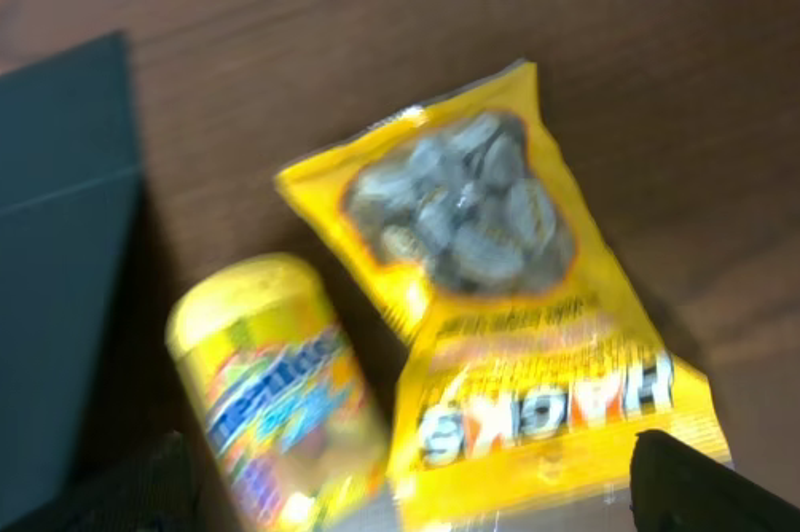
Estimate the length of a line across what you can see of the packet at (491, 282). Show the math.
Physical size ≈ 15.4 cm
Edge pixels: (426, 103), (570, 498)
Apparent size = √((570 − 426)² + (498 − 103)²) = 420 px
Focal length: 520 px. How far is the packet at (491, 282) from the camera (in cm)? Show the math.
Depth = focal length × physical size / apparent size = 520 × 15.4 / 420 = 19.1 cm
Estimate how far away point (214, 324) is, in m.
0.175
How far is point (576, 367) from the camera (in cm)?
16.7
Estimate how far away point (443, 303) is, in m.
0.177
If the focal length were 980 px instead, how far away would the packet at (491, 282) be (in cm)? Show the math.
Depth = focal length × physical size / apparent size = 980 × 15.4 / 420 = 35.9 cm
